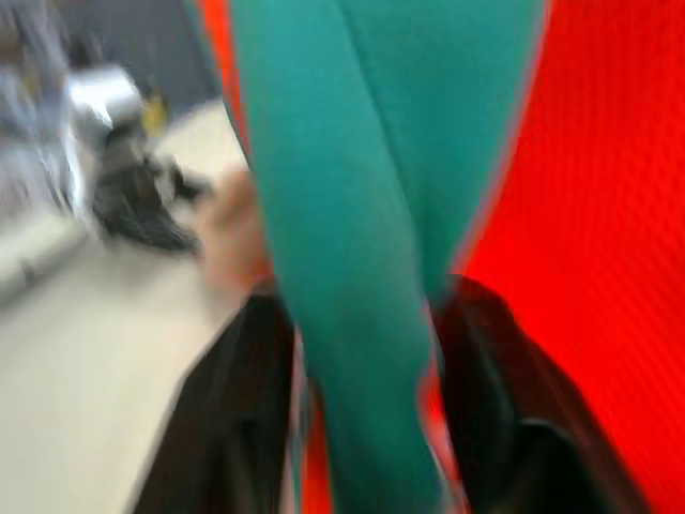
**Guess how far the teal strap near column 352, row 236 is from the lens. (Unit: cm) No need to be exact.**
Around 6 cm

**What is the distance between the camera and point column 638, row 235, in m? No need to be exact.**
Around 0.12 m

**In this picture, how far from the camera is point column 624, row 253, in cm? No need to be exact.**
Around 12 cm

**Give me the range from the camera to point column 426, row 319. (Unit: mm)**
Around 65 mm

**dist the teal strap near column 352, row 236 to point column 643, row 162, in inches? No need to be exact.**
Around 4 in

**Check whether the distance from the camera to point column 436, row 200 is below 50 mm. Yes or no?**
No

